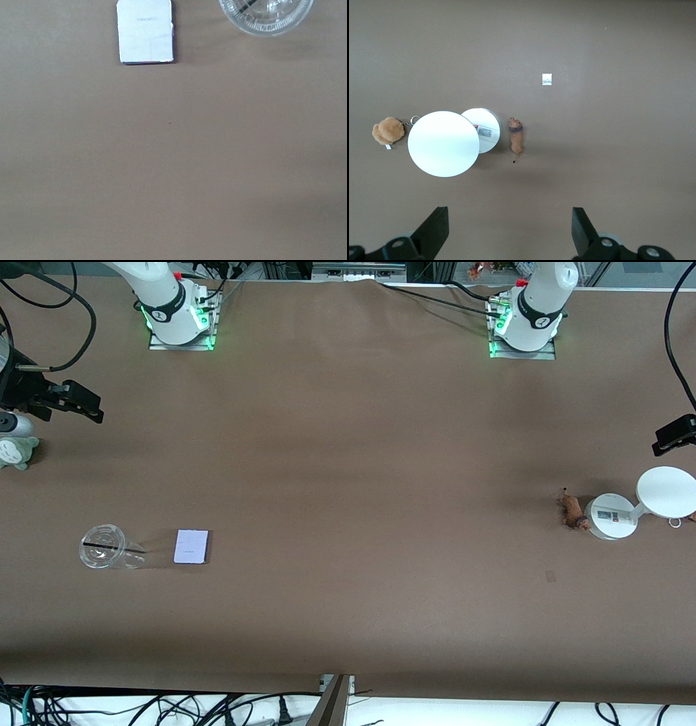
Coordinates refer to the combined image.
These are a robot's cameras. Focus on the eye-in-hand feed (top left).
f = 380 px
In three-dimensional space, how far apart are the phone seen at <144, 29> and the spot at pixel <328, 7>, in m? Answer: 0.251 meters.
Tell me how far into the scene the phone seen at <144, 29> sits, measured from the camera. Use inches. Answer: 20.8 inches.
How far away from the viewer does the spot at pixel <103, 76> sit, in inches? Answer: 21.9 inches.
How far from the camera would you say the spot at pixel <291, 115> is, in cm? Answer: 54.0 centimeters.
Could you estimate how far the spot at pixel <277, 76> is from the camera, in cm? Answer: 53.3 centimeters.
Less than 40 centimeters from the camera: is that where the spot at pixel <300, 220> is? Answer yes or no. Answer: No.
